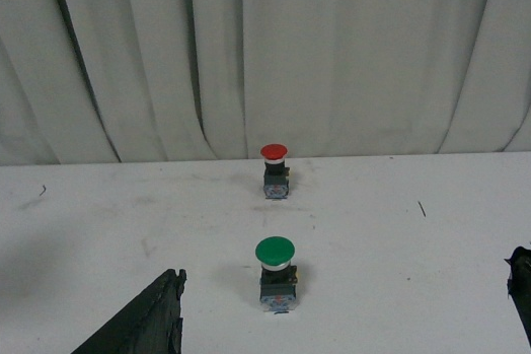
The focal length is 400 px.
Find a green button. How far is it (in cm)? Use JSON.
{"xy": [275, 251], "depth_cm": 38.9}
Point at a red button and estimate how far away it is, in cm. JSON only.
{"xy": [275, 150], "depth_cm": 58.0}
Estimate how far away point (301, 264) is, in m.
0.48
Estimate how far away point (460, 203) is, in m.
0.58
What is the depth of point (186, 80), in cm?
61.4
